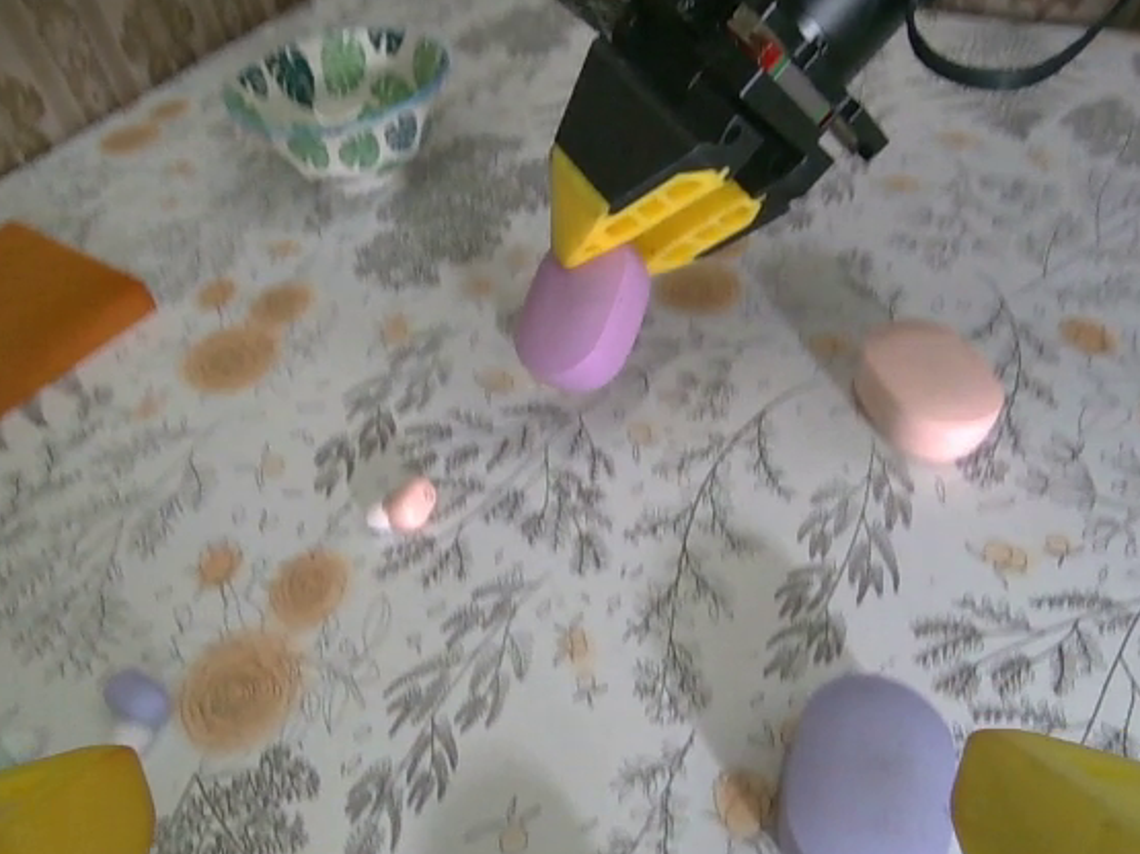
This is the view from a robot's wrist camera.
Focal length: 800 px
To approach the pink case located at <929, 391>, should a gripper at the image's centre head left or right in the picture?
Right
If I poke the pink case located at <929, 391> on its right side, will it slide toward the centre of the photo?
Yes
